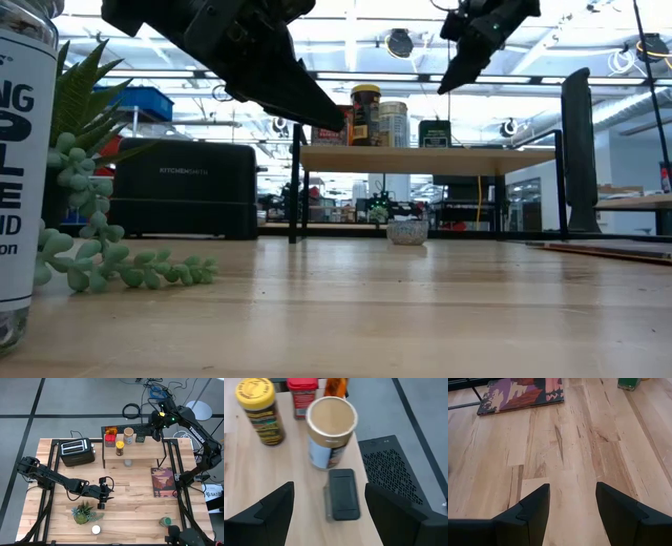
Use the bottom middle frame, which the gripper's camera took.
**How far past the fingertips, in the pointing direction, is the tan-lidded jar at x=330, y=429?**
Projected onto the approach axis, the distance from the fingertips to the tan-lidded jar at x=330, y=429 comes to 7.3 cm.

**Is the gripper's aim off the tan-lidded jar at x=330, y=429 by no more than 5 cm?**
yes

